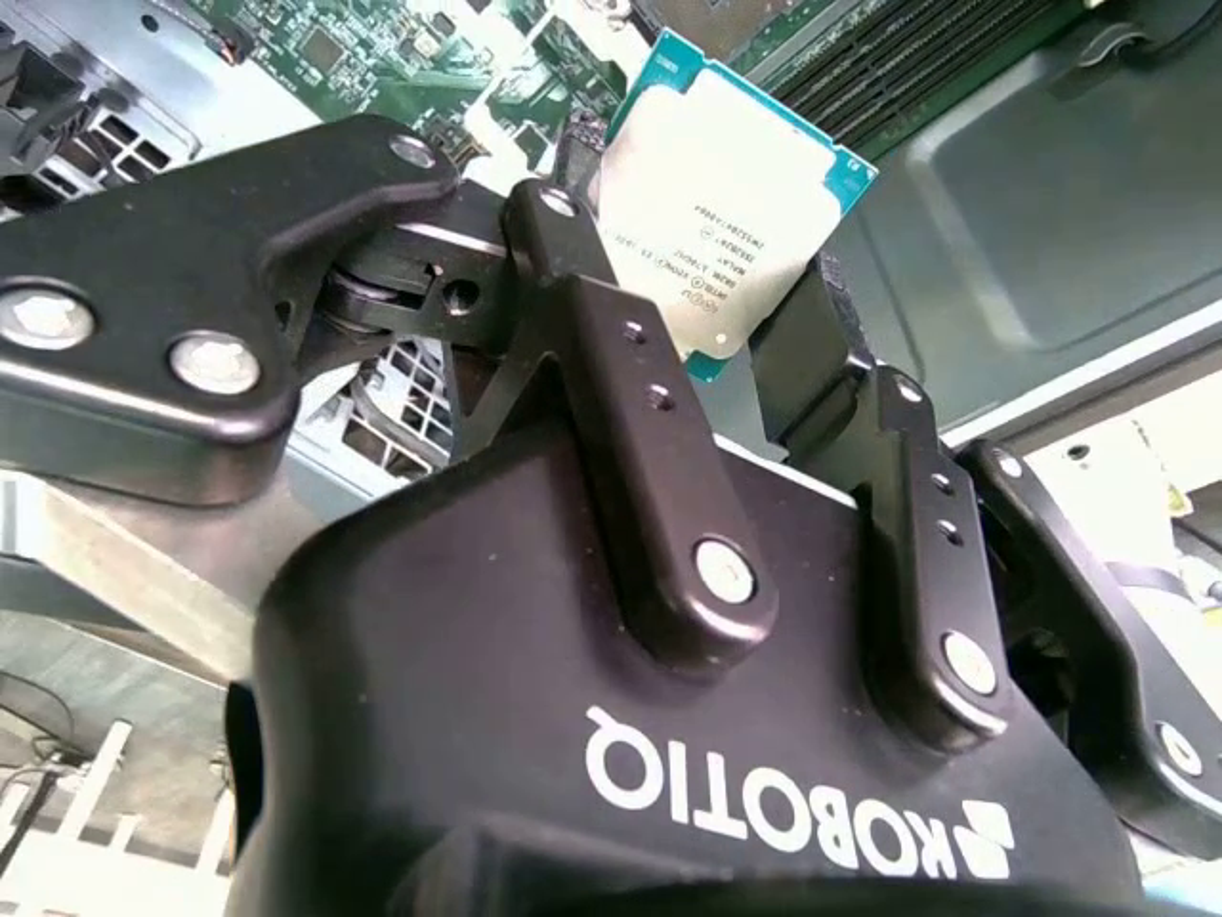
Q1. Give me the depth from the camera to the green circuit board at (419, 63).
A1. approx. 26.9 cm

